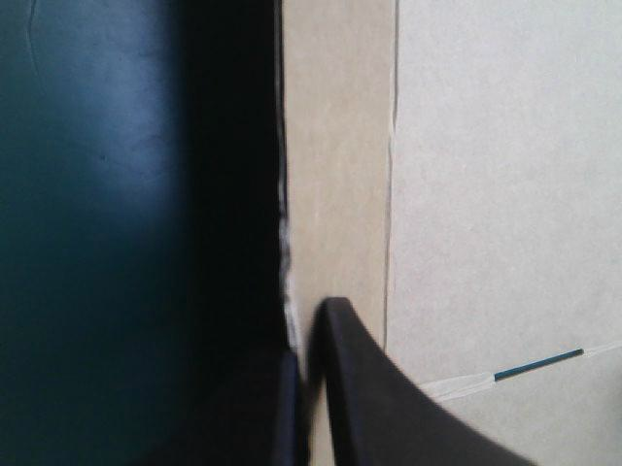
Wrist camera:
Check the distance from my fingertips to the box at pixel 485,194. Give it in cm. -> 11.4
